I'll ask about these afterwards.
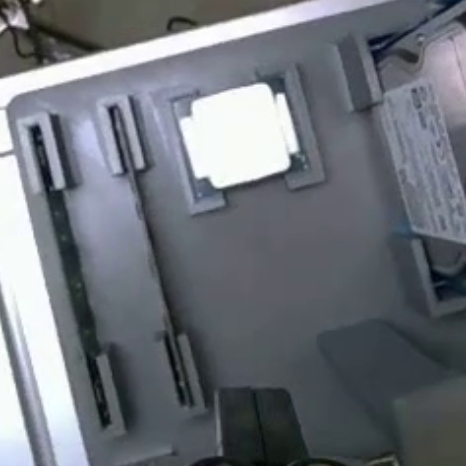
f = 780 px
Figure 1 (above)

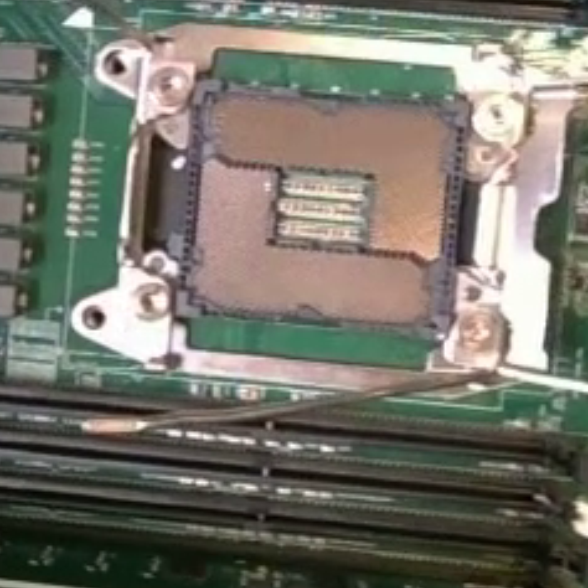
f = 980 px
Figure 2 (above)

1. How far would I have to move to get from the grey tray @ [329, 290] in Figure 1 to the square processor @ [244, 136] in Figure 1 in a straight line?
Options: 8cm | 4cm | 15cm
8cm
